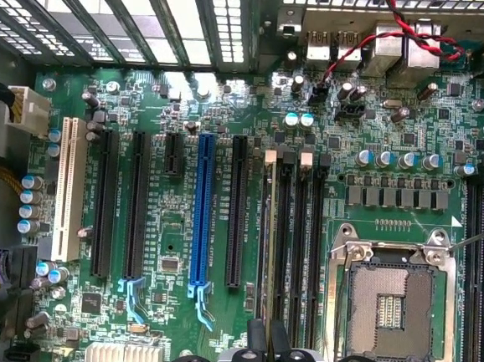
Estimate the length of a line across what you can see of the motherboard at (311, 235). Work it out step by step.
True size ≈ 27.6 cm
Edge pixels: (23, 235), (468, 235)
Apparent size = 468 − 23 = 445 px
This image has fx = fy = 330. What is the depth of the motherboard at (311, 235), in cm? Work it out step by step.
Depth = focal length × true size / apparent size = 330 × 27.6 / 445 = 20.5 cm
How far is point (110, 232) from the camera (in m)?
0.20
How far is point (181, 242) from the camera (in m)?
0.20
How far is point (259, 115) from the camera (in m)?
0.21
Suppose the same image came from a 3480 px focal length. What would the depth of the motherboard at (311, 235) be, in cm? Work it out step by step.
Depth = focal length × true size / apparent size = 3480 × 27.6 / 445 = 215.8 cm
